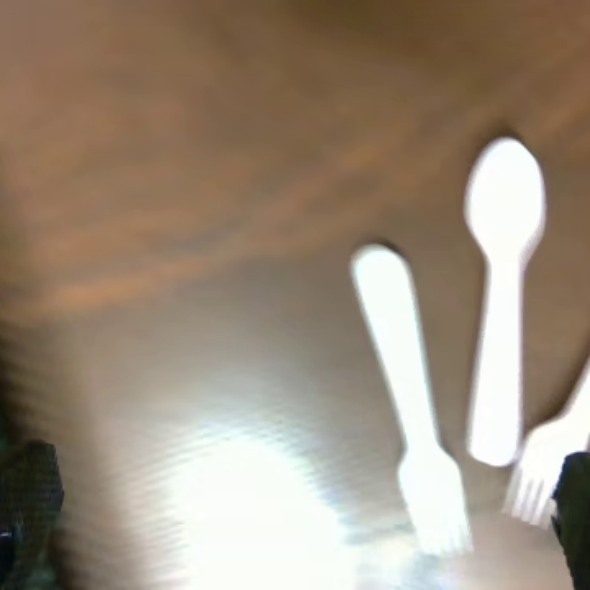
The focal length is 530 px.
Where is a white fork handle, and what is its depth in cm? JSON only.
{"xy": [382, 279], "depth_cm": 26.9}
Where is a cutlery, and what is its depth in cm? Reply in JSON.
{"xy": [507, 186], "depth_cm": 25.7}
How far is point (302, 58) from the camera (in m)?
0.256
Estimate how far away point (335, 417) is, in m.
0.280
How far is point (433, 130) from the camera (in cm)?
25.8
